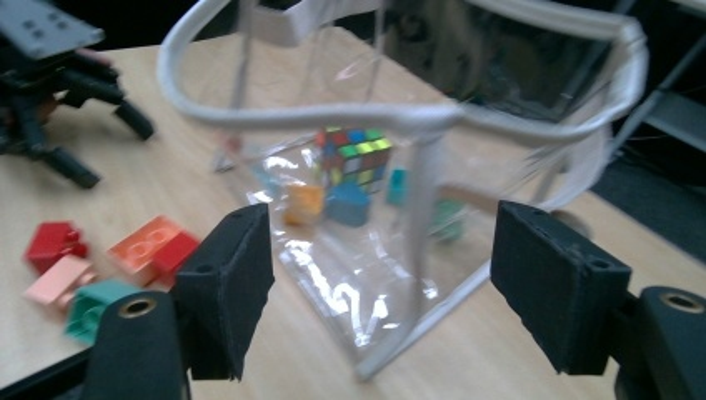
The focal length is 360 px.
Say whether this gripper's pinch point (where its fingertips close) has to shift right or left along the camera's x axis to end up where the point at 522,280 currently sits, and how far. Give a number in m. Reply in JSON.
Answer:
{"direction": "right", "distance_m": 0.031}

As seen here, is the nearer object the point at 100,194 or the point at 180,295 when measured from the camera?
the point at 180,295

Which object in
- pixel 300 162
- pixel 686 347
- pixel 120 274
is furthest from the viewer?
pixel 300 162

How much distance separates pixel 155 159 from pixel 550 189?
0.375 m

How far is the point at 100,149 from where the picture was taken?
36.3 centimetres

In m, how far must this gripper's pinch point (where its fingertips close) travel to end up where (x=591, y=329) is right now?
0.060

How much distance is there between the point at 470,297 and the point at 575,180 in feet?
0.479

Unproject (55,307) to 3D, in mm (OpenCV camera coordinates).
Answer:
(-185, 67, 225)

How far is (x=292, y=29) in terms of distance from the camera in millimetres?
255

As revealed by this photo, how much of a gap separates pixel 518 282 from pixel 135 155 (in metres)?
0.384

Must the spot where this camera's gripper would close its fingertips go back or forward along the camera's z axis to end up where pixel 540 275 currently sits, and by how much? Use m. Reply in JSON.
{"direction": "back", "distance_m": 0.034}

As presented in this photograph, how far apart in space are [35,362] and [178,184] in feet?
0.562

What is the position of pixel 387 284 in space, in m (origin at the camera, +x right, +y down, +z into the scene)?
(0.029, 0.071, 0.306)

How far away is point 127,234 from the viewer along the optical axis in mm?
298

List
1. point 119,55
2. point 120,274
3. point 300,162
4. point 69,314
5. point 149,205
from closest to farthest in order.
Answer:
1. point 69,314
2. point 120,274
3. point 149,205
4. point 300,162
5. point 119,55

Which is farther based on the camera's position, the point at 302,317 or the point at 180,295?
the point at 302,317

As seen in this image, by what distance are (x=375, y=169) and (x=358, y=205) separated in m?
0.045

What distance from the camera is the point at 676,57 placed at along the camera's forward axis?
1.532 meters

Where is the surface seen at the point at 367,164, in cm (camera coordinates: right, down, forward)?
(1.4, -3.3, 34.0)

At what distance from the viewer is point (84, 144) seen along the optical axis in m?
0.364

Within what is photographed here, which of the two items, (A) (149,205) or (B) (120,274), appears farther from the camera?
(A) (149,205)

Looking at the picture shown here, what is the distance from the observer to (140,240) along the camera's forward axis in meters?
0.272

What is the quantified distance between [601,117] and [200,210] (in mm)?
303

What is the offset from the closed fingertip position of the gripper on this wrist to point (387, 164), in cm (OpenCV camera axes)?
(2.5, -4.2, 24.5)

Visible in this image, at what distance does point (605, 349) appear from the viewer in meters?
0.070

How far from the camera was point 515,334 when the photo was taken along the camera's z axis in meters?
0.292

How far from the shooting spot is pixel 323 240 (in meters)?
0.326
